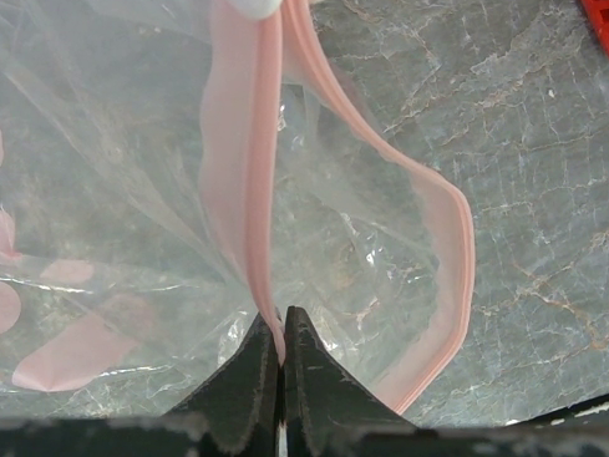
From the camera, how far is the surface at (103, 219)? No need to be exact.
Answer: I'd estimate 28 cm.
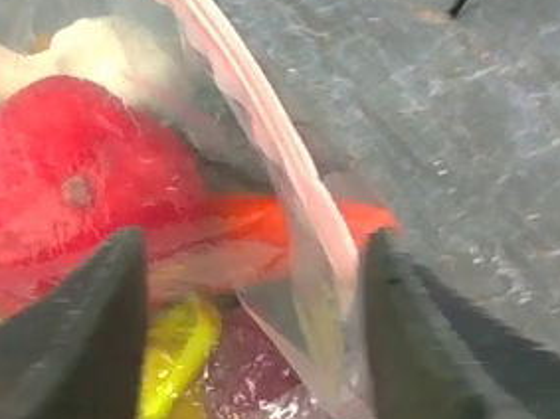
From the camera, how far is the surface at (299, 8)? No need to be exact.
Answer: I'd estimate 58 cm.
